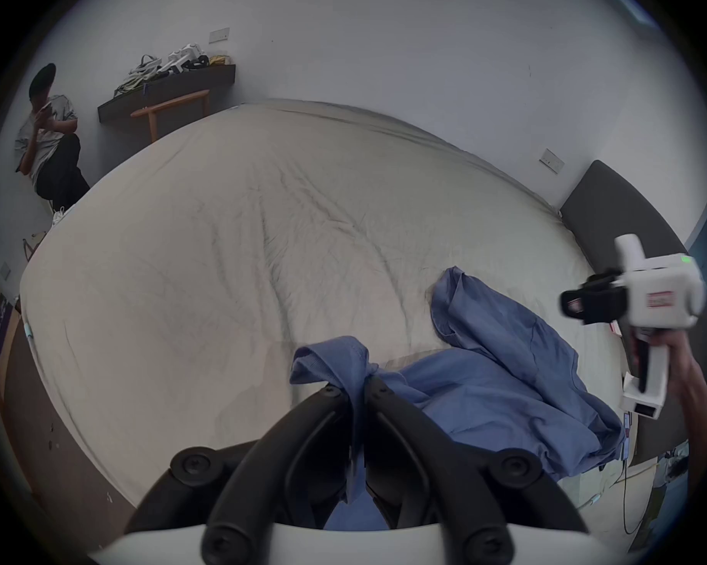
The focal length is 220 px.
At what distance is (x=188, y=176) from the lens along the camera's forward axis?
0.346 meters

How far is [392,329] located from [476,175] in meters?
0.799

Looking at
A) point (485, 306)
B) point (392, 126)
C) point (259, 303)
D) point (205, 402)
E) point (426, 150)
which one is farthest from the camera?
point (392, 126)

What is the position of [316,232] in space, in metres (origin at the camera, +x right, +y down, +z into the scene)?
(-0.055, -0.075, 0.316)

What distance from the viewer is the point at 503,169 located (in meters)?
0.959

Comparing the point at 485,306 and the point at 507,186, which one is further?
the point at 507,186

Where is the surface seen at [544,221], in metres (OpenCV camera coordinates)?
(0.823, -0.264, 0.684)

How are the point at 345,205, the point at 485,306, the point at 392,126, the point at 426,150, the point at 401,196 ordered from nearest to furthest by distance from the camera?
the point at 485,306
the point at 345,205
the point at 401,196
the point at 426,150
the point at 392,126

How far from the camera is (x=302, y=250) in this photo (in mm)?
290

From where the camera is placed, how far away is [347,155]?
0.514 metres

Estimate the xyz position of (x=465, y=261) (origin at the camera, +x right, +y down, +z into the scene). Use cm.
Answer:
(20.0, -3.8, 35.7)

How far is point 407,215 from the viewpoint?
1.305 feet

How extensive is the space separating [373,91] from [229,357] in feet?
4.167

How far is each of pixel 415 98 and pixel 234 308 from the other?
1.227 m

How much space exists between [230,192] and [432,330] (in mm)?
401

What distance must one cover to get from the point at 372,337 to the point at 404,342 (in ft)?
0.126

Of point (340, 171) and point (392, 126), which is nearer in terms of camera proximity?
point (340, 171)

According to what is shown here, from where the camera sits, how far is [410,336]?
0.819 feet

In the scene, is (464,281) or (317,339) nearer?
(317,339)

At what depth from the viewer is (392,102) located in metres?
0.872

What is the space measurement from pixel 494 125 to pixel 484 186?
1.833 ft

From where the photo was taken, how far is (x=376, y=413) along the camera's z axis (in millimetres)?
78

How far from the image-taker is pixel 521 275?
1.265 feet
